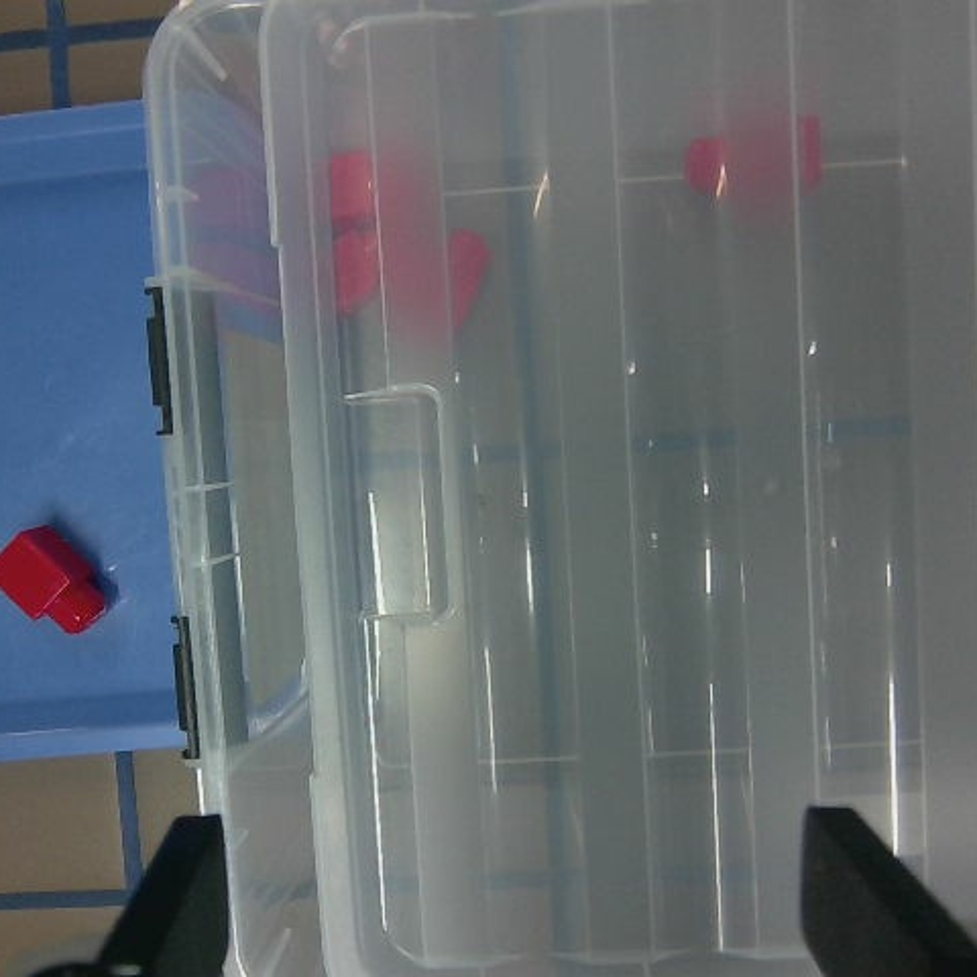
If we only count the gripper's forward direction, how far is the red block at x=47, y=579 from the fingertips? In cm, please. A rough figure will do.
32 cm
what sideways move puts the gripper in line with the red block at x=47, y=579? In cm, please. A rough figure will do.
21 cm left
